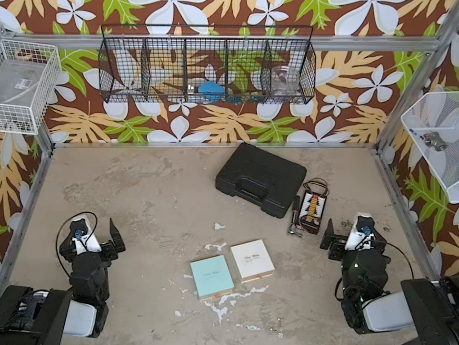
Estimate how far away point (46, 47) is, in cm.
92.8
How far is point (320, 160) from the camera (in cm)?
119.5
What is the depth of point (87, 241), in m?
0.75
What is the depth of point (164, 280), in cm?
92.6
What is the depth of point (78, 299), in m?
0.71
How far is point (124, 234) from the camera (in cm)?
101.8
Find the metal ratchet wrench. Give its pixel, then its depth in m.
(294, 229), 1.003 m
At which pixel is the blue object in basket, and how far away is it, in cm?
(211, 91), 95.6 cm
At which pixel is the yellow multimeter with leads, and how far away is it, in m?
(316, 189), 1.111 m
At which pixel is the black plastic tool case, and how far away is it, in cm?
(270, 181), 106.3 cm
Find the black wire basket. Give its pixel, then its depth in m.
(171, 65), 0.994 m
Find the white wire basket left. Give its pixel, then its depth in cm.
(6, 87), 86.3 cm
